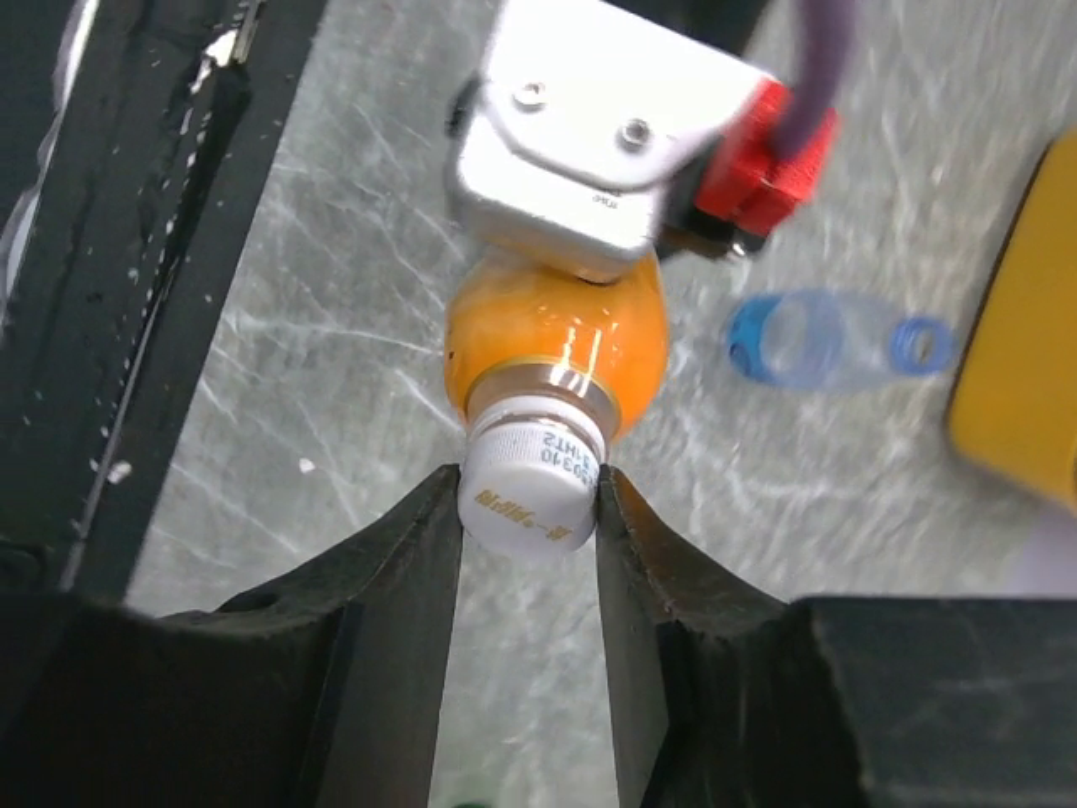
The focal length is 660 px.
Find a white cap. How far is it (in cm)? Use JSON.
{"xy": [529, 478], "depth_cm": 13.1}
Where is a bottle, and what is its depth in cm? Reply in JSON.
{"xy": [556, 357], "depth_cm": 14.8}
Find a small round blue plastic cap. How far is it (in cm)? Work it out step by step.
Pixel: (921, 340)
Edges: (923, 317), (923, 374)
Span in the image = 374 − 317 = 57 px
Real span ≈ 2.9 cm
Depth = focal length × real span / span in the image = 660 × 2.9 / 57 = 33.6 cm
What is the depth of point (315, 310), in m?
0.393
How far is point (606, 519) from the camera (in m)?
0.113
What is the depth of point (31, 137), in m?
0.331
